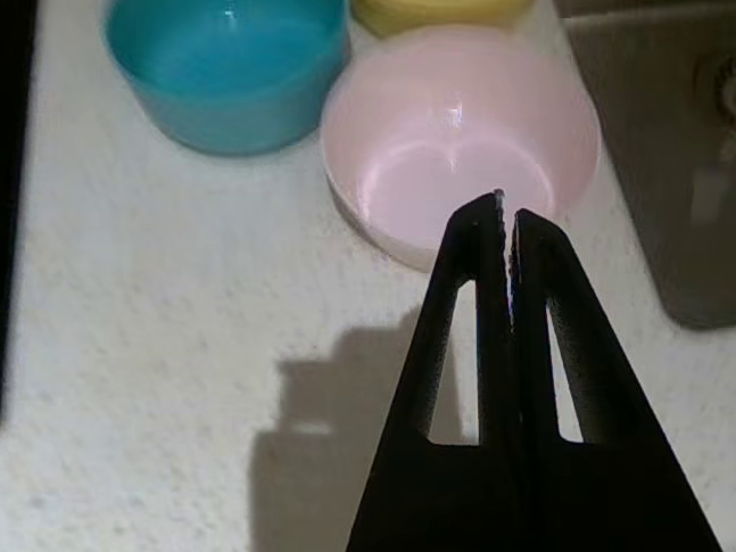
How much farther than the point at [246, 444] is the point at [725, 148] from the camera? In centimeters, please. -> 30.3cm.
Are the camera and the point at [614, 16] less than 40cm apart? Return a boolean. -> False
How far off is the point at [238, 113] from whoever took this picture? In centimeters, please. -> 33.3cm.
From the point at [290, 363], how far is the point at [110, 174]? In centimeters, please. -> 13.5cm.
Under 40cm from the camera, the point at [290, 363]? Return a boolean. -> True
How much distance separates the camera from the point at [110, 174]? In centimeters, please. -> 37.3cm.
